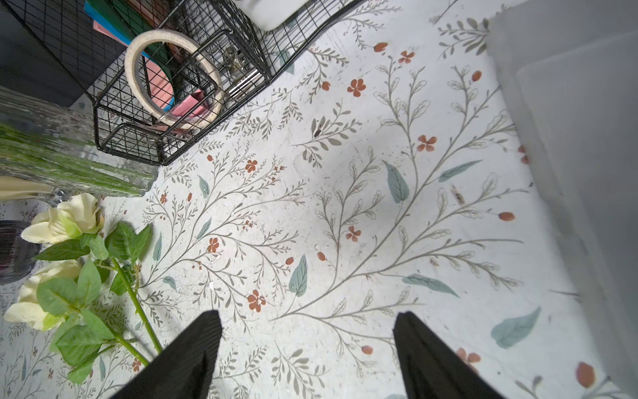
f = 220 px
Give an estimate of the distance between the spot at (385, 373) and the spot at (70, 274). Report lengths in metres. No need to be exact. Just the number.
0.42
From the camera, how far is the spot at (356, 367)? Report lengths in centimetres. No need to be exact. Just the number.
17
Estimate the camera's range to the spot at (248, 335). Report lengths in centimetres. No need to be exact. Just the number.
21
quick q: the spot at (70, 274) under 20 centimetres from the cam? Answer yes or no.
No.
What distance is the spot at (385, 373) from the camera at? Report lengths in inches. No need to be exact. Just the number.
6
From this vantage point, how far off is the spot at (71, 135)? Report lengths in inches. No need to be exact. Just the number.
9
